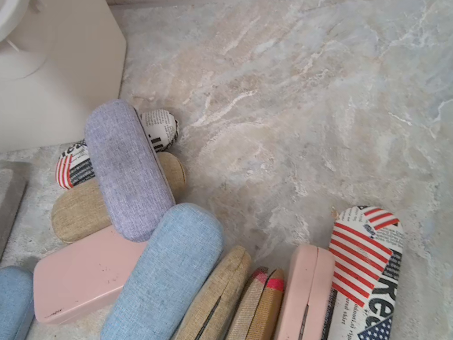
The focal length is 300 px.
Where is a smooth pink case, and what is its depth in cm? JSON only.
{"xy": [80, 277], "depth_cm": 31.1}
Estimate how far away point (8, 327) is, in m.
0.316
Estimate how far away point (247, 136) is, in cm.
36.3
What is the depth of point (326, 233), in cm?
30.3
